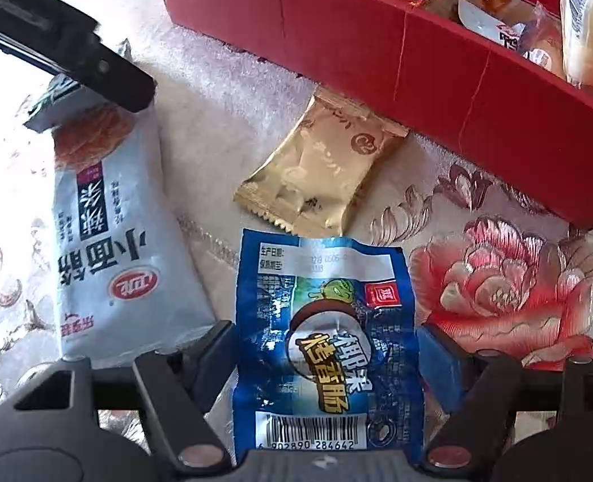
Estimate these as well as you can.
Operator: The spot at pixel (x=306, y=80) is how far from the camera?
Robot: Approximately 21.7 cm.
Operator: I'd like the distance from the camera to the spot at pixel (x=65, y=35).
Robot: Approximately 11.8 cm.
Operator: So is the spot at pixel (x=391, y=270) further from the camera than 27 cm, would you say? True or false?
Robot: False.
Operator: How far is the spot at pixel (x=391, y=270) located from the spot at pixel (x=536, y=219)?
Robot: Approximately 8.1 cm.
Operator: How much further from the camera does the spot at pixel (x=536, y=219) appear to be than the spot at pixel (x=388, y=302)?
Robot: Approximately 3.1 cm.
